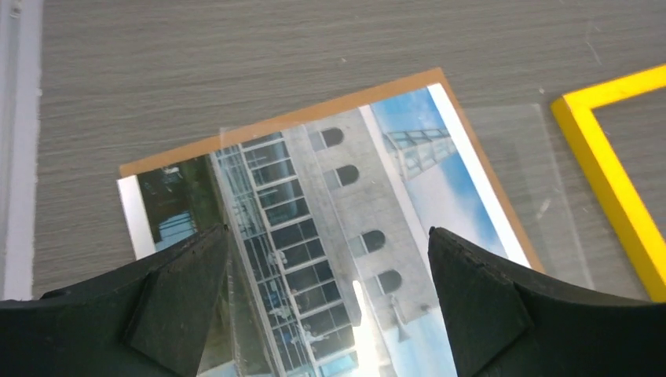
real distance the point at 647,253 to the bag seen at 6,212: not found
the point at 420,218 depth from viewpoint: 290 mm
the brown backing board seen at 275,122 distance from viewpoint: 298 mm
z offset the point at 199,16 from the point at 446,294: 197 mm
